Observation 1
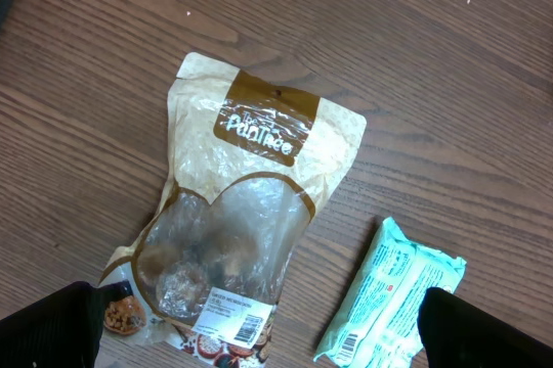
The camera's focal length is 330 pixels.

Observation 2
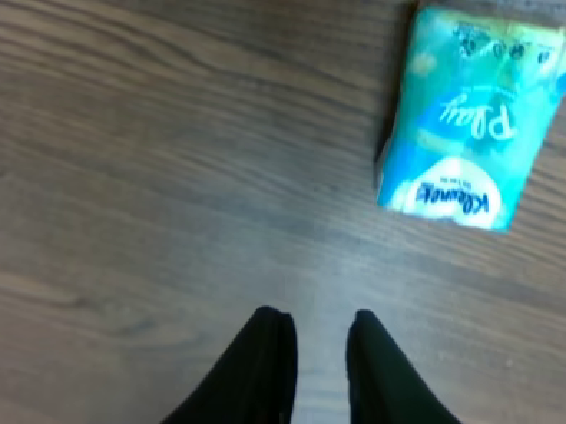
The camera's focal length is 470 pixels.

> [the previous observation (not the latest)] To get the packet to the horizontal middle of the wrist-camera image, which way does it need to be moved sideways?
left
